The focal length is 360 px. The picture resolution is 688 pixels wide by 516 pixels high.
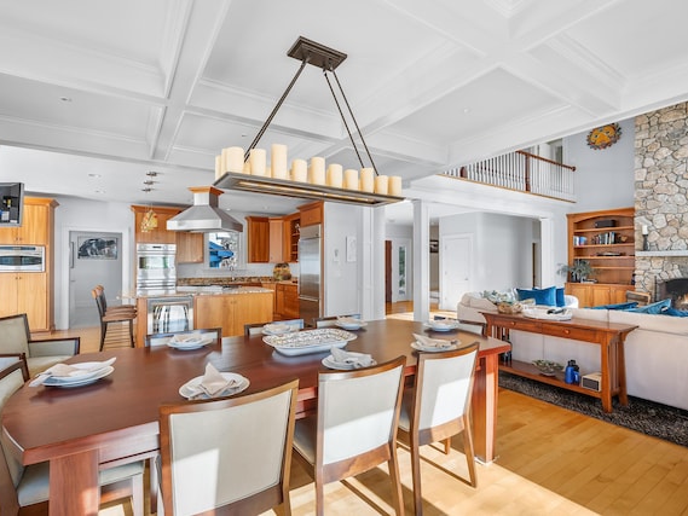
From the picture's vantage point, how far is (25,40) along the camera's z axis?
2.15 m

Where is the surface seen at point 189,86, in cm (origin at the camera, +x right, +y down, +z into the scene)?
(-102, -113, 238)

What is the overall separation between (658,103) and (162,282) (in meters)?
7.39

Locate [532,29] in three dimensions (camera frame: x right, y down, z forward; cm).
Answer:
(100, -122, 196)

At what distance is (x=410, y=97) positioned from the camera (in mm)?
2645

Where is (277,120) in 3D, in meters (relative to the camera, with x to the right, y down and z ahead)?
(-0.56, -1.16, 3.04)

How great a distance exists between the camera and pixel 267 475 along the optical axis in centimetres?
137

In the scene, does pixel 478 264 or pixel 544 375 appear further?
pixel 478 264

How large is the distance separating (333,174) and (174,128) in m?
1.62

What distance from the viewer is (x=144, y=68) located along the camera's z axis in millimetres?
2434

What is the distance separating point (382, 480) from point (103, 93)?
9.94 ft

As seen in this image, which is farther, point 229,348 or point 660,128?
point 660,128

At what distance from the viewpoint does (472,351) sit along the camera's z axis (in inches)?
74.8

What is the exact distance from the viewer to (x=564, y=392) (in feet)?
11.5

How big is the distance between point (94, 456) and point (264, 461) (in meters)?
0.55

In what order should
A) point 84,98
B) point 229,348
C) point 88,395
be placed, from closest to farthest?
1. point 88,395
2. point 229,348
3. point 84,98

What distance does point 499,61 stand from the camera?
220 cm

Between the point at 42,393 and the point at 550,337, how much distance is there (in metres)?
4.10

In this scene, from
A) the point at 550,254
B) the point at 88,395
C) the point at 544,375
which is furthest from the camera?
the point at 550,254

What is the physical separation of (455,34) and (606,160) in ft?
26.8

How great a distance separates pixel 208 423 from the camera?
1176mm

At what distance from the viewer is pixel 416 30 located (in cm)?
219

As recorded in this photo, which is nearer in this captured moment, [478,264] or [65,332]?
[65,332]
